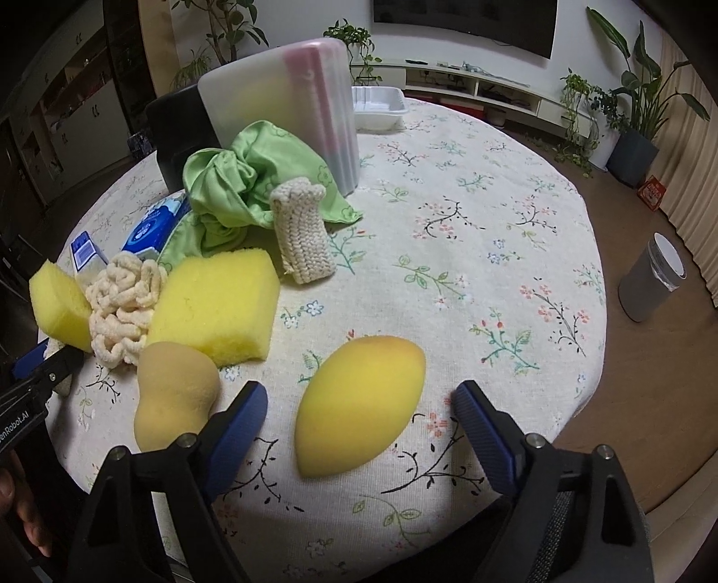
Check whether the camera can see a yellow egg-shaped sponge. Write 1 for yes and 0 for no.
1

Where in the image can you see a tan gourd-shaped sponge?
(173, 395)

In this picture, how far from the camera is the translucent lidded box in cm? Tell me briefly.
About 14 centimetres.

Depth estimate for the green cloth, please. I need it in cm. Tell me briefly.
13 centimetres or so.

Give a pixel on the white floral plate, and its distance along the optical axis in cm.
There isn't a white floral plate in this view.

